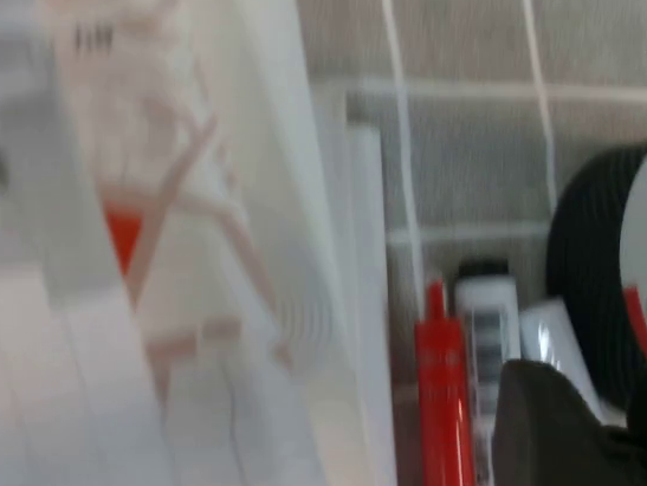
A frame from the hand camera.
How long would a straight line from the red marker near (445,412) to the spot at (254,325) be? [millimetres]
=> 64 mm
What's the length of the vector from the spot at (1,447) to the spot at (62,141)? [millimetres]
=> 45 mm
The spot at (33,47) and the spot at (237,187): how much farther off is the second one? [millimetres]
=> 28 mm
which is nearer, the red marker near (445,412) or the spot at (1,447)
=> The spot at (1,447)
